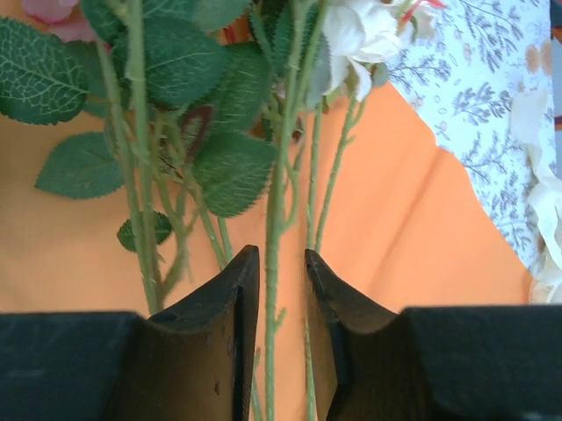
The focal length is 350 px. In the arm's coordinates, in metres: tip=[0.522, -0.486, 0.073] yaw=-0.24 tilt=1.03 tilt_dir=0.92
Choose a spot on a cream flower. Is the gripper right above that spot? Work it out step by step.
Cream flower: pixel (360, 26)
Going straight down, the gripper lands at: (232, 247)
Error right in the picture ≈ 0.038 m
Error up in the picture ≈ 0.108 m
Picture right, in the arm's axes = (cos(yaw), sin(yaw)) = (cos(-0.24), sin(-0.24)) = (0.971, -0.238)
Picture up, in the arm's axes = (-sin(yaw), cos(yaw)) = (0.238, 0.971)
Move = error right * picture right + error up * picture up = 0.038 * (0.971, -0.238) + 0.108 * (0.238, 0.971) = (0.063, 0.096) m
Goal = tip + move = (0.522, -0.486) + (0.063, 0.096) = (0.585, -0.390) m
Distance to move = sqrt(0.063^2 + 0.096^2) = 0.115 m
Lined up (within 0.02 m)? 0.115 >= 0.02, so no
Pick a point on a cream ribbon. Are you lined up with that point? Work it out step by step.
Cream ribbon: pixel (529, 105)
Going straight down, the gripper lands at: (232, 247)
Error right in the picture ≈ 0.325 m
Error up in the picture ≈ 0.134 m
Picture right, in the arm's axes = (cos(yaw), sin(yaw)) = (cos(-0.24), sin(-0.24)) = (0.971, -0.238)
Picture up, in the arm's axes = (-sin(yaw), cos(yaw)) = (0.238, 0.971)
Move = error right * picture right + error up * picture up = 0.325 * (0.971, -0.238) + 0.134 * (0.238, 0.971) = (0.347, 0.053) m
Goal = tip + move = (0.522, -0.486) + (0.347, 0.053) = (0.869, -0.433) m
Distance to move = sqrt(0.347^2 + 0.053^2) = 0.351 m
Lined up (within 0.02 m)? 0.351 >= 0.02, so no
